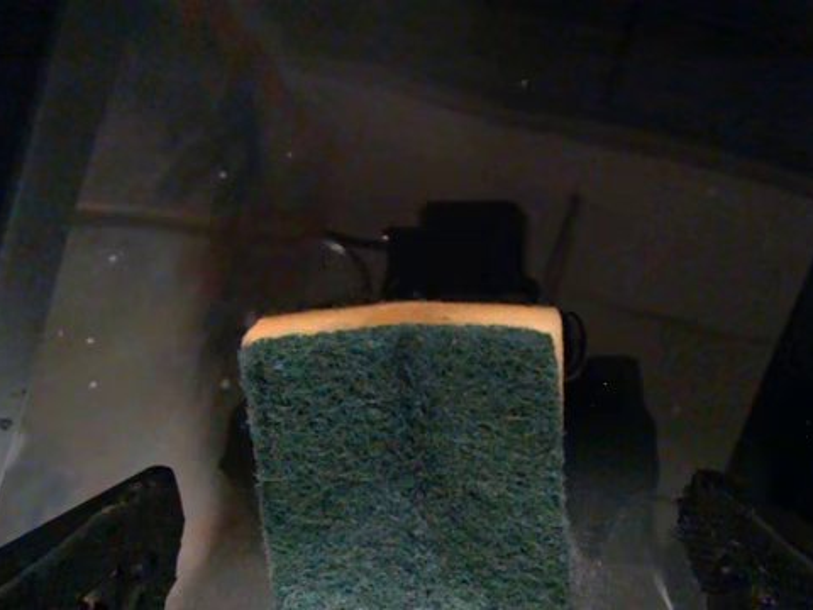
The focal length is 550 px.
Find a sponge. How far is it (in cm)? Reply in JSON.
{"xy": [407, 441], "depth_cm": 9.0}
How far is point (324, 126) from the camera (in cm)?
10.9
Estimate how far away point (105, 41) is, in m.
0.109
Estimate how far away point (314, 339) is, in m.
0.090
